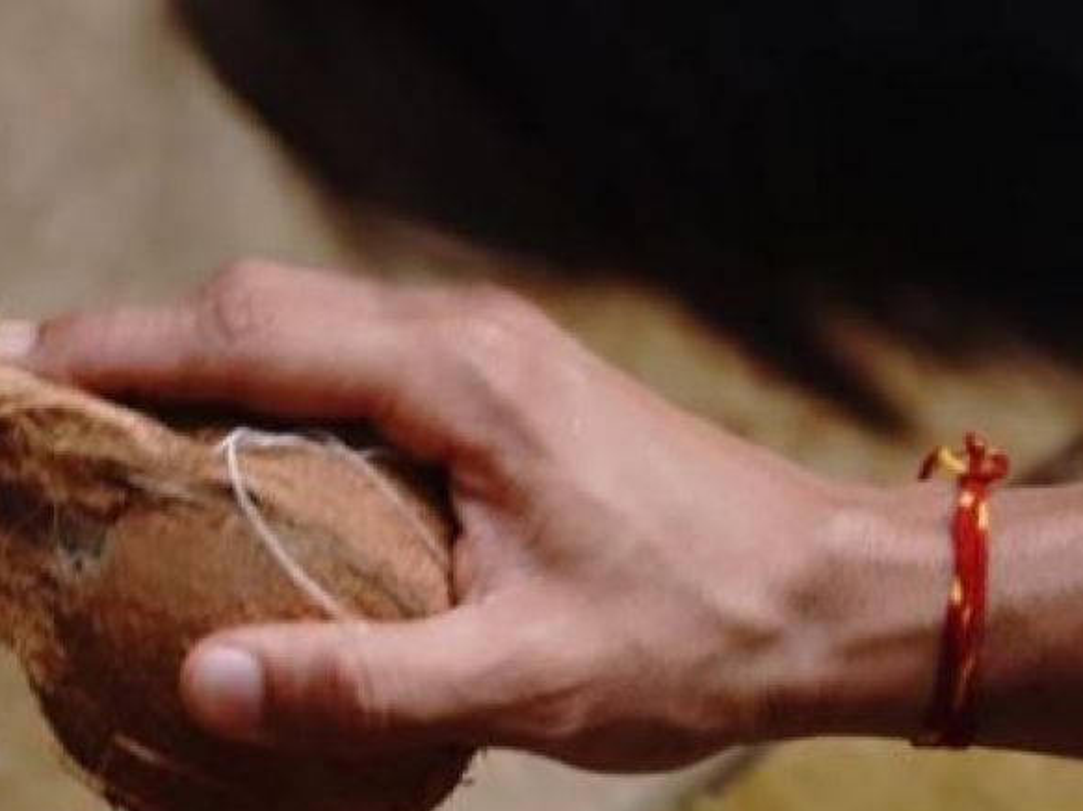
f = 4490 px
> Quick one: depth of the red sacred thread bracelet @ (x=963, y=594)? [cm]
81.0 cm
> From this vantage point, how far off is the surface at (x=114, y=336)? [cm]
76.8 cm
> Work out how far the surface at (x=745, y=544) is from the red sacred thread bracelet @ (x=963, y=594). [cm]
4.9 cm
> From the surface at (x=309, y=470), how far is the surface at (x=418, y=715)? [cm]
5.0 cm
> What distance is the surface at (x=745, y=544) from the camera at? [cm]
78.4 cm
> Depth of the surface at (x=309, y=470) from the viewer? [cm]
76.2 cm
